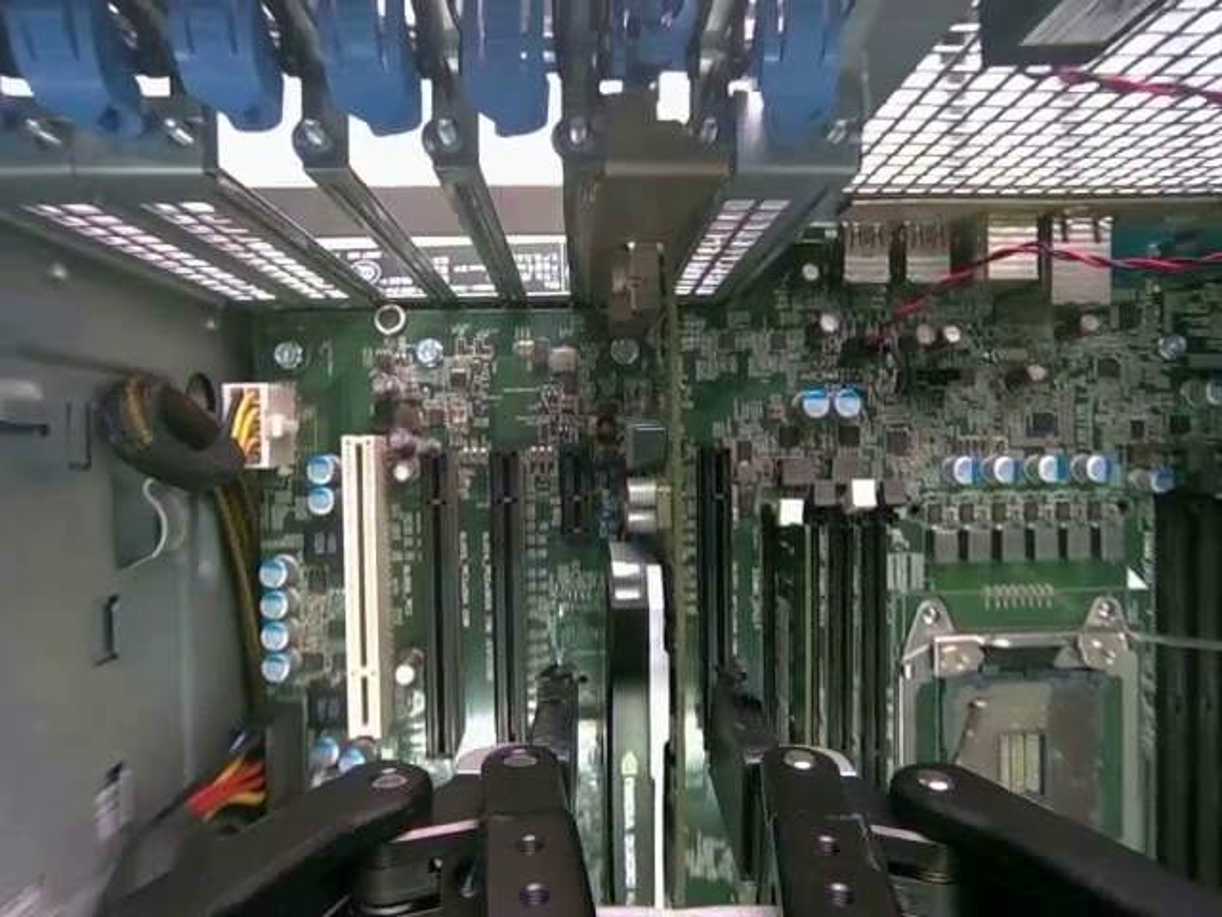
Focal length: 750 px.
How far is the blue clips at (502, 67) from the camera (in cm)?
10.1
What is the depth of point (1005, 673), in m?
0.23
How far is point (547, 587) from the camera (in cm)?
22.6
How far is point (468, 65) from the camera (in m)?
0.10
